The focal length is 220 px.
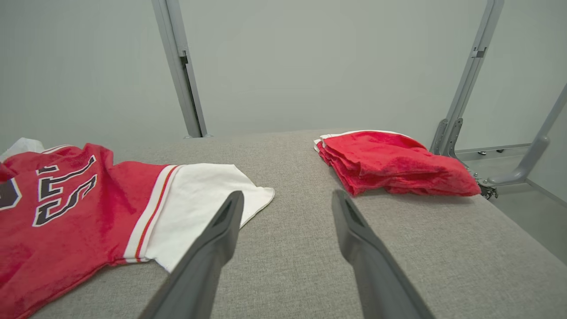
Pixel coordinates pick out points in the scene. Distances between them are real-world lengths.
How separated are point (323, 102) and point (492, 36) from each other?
0.660 metres

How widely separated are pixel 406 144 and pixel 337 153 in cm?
13.2

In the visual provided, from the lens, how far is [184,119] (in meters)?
0.750

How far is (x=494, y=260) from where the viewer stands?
19.9cm

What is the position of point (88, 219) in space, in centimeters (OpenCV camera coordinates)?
(-18.5, 4.2, 20.2)

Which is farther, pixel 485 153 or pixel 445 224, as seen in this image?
pixel 485 153

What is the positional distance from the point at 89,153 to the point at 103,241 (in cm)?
12.7

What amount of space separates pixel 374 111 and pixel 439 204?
654 millimetres

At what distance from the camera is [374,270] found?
69mm

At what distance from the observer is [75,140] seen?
28.48 inches

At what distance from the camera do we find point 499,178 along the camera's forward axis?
0.786 m

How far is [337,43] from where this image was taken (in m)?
0.694

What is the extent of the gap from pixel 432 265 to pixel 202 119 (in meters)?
0.754

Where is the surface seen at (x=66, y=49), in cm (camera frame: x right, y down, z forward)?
(-62.1, -36.4, 59.1)

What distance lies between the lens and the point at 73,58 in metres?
0.606

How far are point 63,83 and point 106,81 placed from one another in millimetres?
127

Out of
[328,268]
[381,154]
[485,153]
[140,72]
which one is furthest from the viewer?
[485,153]

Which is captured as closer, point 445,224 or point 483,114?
point 445,224

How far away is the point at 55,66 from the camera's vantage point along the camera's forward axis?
60.7 cm

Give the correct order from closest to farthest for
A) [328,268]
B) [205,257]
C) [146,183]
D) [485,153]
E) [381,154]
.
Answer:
[205,257] → [328,268] → [146,183] → [381,154] → [485,153]

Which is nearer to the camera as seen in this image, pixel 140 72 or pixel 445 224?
pixel 445 224

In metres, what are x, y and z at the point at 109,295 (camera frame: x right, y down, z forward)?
(-0.141, 0.097, 0.172)

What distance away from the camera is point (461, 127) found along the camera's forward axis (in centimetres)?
91.3
